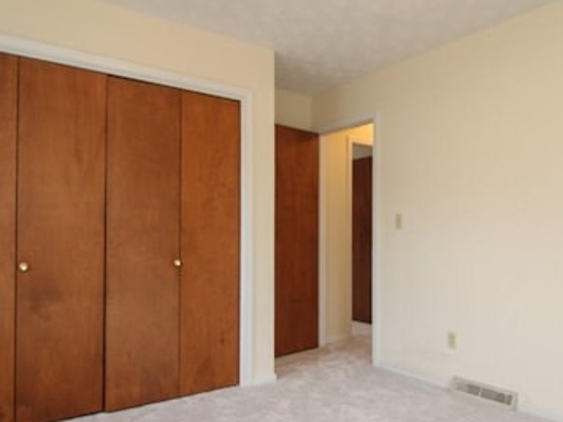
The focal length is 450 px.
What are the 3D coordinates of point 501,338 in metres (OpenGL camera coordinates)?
(1.44, -0.84, -2.81)

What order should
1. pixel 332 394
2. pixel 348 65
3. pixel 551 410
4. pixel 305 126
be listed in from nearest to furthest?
pixel 551 410 < pixel 332 394 < pixel 348 65 < pixel 305 126

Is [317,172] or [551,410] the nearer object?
[551,410]

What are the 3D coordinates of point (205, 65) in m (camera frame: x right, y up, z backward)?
(-0.50, 0.97, -3.20)

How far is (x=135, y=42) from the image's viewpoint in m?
2.96

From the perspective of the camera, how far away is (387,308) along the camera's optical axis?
364 cm

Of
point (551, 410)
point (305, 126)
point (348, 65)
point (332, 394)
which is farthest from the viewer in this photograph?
point (305, 126)

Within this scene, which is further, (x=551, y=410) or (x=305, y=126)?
(x=305, y=126)

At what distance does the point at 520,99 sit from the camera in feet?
9.24

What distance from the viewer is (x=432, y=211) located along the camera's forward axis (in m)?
3.34

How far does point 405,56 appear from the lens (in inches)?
140

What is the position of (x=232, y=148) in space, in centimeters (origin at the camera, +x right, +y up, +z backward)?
(-34, 43, -329)

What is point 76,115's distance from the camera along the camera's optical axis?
277 centimetres

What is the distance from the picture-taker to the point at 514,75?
286 cm

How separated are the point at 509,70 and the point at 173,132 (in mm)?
2201

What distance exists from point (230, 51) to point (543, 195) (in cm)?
227

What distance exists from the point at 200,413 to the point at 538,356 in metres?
2.09

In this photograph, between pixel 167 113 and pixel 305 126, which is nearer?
pixel 167 113

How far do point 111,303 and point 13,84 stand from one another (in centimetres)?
132

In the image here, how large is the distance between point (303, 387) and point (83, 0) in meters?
2.79

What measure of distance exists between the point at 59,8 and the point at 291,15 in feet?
4.31

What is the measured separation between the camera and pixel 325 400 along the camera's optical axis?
2.85 metres

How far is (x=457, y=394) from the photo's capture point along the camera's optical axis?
292cm
